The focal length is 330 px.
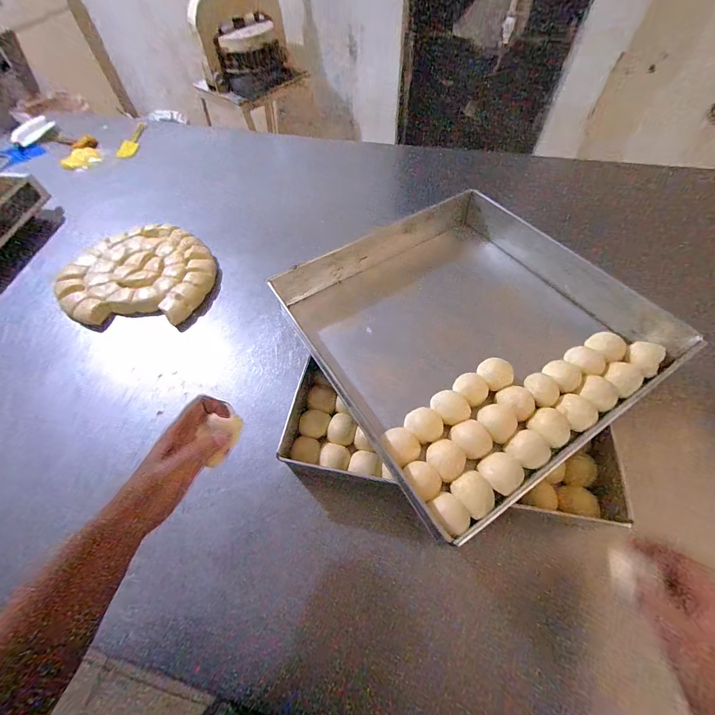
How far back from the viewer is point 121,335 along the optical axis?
607 mm

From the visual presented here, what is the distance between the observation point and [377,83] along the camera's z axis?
1804 millimetres

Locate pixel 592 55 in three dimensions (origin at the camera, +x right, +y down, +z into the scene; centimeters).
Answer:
(107.4, -138.1, 152.9)

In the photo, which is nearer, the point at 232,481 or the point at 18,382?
the point at 232,481

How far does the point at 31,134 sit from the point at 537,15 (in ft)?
6.758

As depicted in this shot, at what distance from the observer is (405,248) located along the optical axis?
591 millimetres

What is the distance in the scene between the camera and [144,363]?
0.566 m

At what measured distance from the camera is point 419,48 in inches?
65.65

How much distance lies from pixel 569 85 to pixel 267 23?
1460 millimetres

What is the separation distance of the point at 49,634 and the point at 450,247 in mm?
676

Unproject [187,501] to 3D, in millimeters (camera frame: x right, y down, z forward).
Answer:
(-220, 186, 432)

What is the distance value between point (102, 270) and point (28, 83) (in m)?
1.842

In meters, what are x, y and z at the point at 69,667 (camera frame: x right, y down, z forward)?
(-0.228, 0.246, 0.265)

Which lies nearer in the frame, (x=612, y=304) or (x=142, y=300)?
(x=612, y=304)

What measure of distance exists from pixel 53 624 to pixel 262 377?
34.7 cm

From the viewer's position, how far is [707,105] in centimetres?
158.4

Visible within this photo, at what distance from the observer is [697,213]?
0.737m

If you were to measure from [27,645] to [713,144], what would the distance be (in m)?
2.708

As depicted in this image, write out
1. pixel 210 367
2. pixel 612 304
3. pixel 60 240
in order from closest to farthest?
pixel 612 304, pixel 210 367, pixel 60 240

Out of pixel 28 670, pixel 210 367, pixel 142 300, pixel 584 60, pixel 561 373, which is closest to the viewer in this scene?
pixel 28 670

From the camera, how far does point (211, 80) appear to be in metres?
1.494

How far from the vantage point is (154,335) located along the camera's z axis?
594mm

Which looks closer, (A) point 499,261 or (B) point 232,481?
(B) point 232,481
